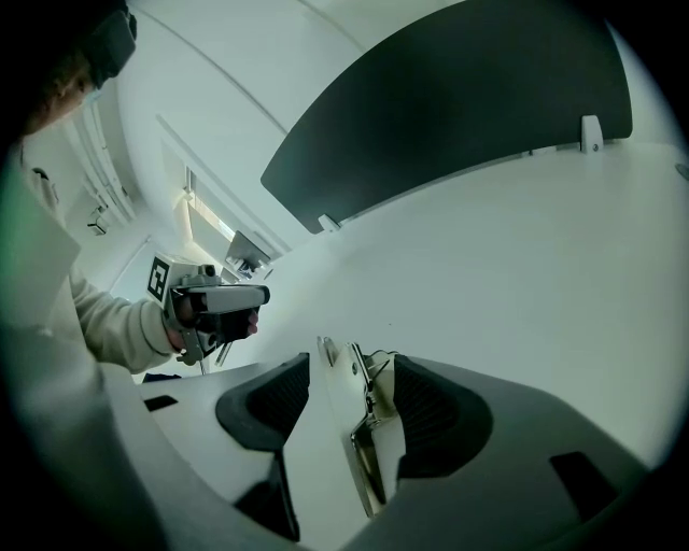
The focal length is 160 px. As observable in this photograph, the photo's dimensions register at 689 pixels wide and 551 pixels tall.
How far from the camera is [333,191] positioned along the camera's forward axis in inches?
14.49

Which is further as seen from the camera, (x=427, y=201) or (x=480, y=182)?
(x=427, y=201)

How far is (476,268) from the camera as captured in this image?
5.54 inches

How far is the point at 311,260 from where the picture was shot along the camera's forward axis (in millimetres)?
450

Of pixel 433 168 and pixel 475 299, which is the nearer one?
pixel 475 299

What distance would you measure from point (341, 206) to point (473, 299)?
1.182 ft

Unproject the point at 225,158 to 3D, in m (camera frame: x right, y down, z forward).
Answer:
(-0.511, -0.490, 0.499)

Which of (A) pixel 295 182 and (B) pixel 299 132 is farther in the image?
(A) pixel 295 182

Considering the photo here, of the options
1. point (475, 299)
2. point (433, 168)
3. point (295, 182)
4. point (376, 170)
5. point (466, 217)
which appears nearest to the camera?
point (475, 299)

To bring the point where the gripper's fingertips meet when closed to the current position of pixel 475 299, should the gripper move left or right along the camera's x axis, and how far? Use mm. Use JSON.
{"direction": "right", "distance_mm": 124}

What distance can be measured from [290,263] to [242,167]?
1.471ft

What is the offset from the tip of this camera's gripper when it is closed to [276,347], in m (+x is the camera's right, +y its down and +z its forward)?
(-0.134, 0.089, 0.185)

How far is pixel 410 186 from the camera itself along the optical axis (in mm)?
292

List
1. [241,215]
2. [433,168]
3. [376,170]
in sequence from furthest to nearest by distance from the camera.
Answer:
[241,215], [376,170], [433,168]

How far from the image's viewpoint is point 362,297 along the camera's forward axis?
0.752 ft

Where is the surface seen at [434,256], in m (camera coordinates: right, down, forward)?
(0.108, -0.023, 0.187)

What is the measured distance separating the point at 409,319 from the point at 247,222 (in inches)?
36.45

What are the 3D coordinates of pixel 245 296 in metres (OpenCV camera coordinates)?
(-0.131, 0.028, 0.190)

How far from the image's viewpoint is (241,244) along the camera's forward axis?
822 millimetres

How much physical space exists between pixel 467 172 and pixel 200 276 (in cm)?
48.9

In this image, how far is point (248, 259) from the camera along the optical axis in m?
0.948

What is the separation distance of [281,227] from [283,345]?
0.612 m

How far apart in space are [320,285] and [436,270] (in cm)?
22.4

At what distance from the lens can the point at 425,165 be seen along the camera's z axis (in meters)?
0.247

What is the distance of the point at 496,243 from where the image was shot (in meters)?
0.137

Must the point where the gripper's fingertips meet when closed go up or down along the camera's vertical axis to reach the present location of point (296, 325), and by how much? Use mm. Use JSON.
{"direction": "down", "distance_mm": 43}

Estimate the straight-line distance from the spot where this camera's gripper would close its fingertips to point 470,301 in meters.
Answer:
0.126
